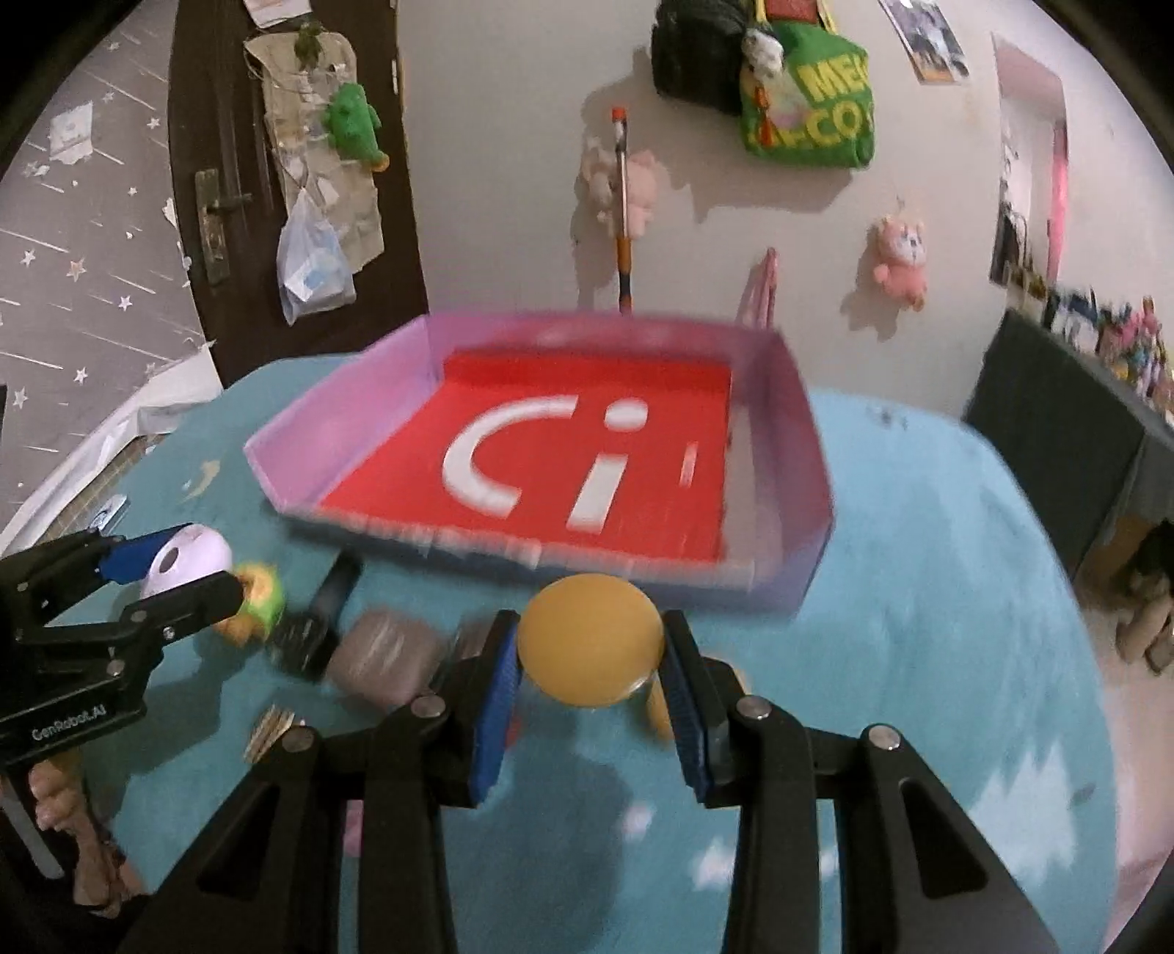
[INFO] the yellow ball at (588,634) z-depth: 11.2 cm.
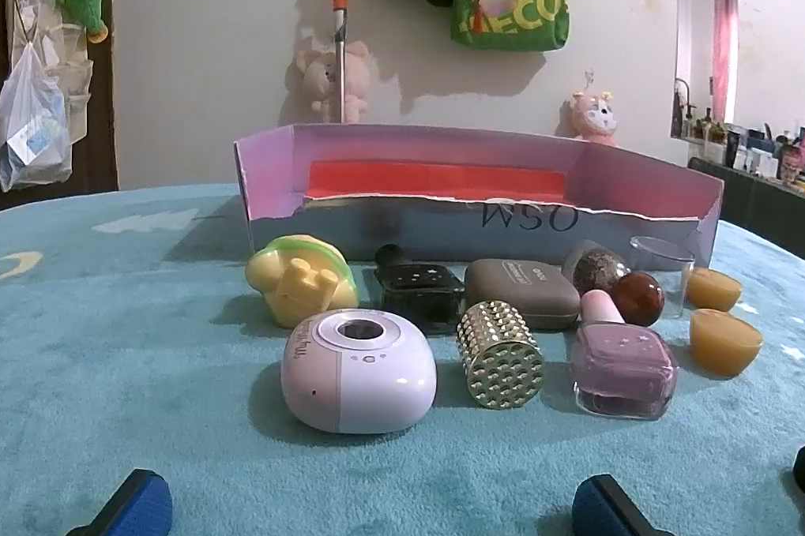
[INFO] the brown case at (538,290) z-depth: 19.8 cm.
